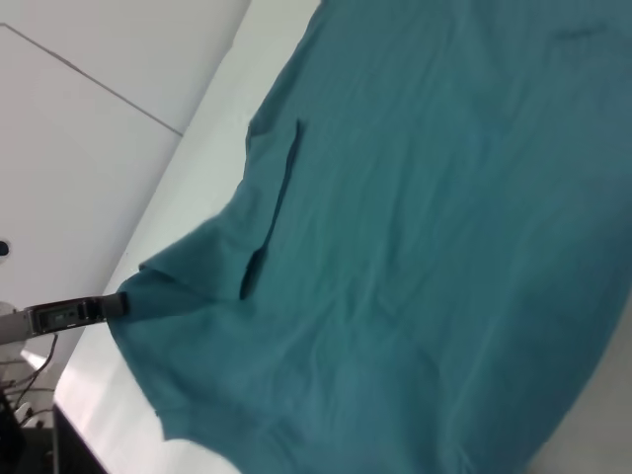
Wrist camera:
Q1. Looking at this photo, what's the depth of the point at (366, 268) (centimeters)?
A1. About 40.0 cm

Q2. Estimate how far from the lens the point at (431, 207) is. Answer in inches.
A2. About 14.8 in

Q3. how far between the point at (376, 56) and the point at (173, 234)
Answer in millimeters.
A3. About 366 mm

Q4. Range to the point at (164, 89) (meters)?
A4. About 0.963 m

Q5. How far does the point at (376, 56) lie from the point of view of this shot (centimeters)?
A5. About 52.2 cm

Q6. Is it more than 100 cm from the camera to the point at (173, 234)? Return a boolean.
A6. False

